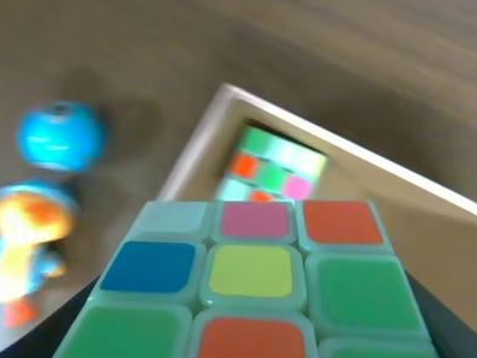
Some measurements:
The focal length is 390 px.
- Loading items starting from the right side of the image, is the orange rubbery toy animal loaded before or after the colour cube at <275, 167>?
= after
- If we keep only the pixel columns to the right of the orange rubbery toy animal's center, is the colour cube at <275, 167>'s center kept?
= yes
- Which half of a mirrored copy of this photo contains the blue ball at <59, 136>, right or left?
= right
- Which is nearer to bumping into the bottom border of the picture: the orange rubbery toy animal or the colour cube at <275, 167>?
= the orange rubbery toy animal
- If the blue ball swapped spots with whatever lies at the centre of the frame, would the centre item head right or left?
= left
